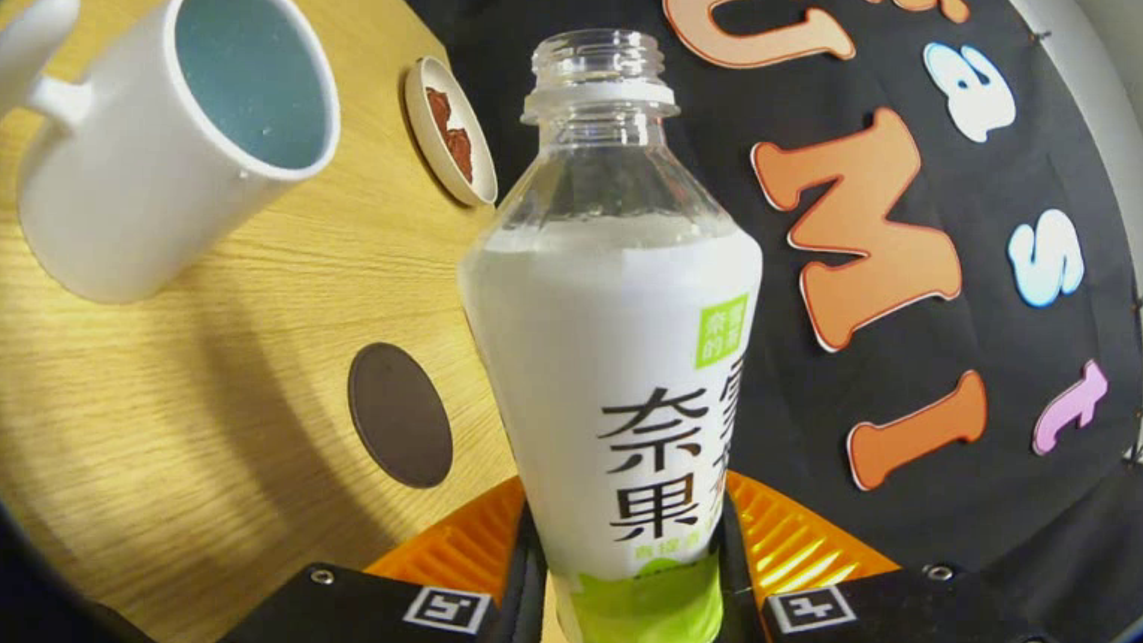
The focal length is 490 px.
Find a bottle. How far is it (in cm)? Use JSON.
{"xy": [611, 269], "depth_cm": 7.1}
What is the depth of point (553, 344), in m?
0.075
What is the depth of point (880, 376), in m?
0.646
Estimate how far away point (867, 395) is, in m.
0.646
